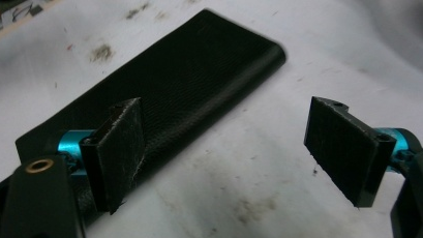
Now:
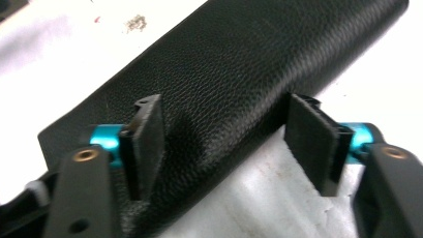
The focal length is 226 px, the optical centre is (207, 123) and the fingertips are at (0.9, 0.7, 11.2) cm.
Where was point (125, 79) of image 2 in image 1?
[93, 96]
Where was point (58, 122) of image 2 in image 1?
[33, 131]
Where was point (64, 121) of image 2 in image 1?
[38, 130]
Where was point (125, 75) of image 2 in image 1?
[93, 92]
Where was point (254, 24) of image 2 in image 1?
[188, 62]
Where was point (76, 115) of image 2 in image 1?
[48, 125]
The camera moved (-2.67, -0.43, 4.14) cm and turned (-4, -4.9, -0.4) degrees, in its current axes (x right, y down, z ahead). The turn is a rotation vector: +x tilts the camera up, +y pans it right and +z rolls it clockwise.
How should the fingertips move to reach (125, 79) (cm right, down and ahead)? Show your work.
In image 1: (93, 96)
Lens distortion: small, but there's too little parallax to triangulate reliably
Depth ≈ 13.1 cm
Right of the camera = (x - centre x) · depth / focal length = (125 - 207) · 13.1 / 226 = -4.8 cm
Down from the camera = (y - centre y) · depth / focal length = (79 - 123) · 13.1 / 226 = -2.6 cm
Offset = (right, down, depth) - fingertips = (-4.8, -2.6, 13.1) - (0.9, 0.7, 11.2) = (-5.7, -3.3, 1.9) cm
Between the fingers? no
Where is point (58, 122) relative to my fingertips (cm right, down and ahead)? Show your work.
In image 1: (33, 131)
Lens distortion: small
Corrected for the turn = (33, 131) rotated by (4, 4.9, 0.4) degrees = (62, 114)
Disparity in y = 114 - 122 = -8 px, too small to triangulate
Depth ≈ 13.0 cm
Right of the camera = (x - centre x) · depth / focal length = (58 - 207) · 13.0 / 226 = -8.6 cm
Down from the camera = (y - centre y) · depth / focal length = (122 - 123) · 13.0 / 226 = -0.1 cm
Offset = (right, down, depth) - fingertips = (-8.6, -0.1, 13.0) - (0.9, 0.7, 11.2) = (-9.5, -0.8, 1.8) cm
Between the fingers? no
